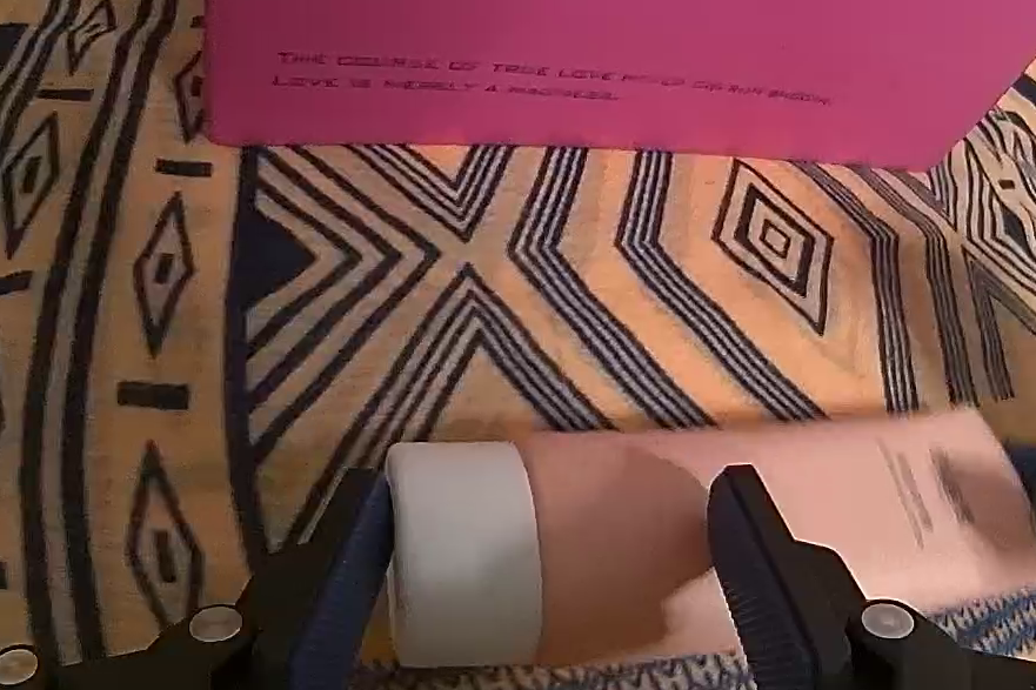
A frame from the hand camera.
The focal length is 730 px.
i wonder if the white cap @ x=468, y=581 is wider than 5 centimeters No.
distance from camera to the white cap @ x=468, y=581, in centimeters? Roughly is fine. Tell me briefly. The z-distance from the camera to the white cap @ x=468, y=581 is 11 centimeters.
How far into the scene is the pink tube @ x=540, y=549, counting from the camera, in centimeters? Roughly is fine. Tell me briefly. The estimated depth of the pink tube @ x=540, y=549 from the camera is 11 centimeters.
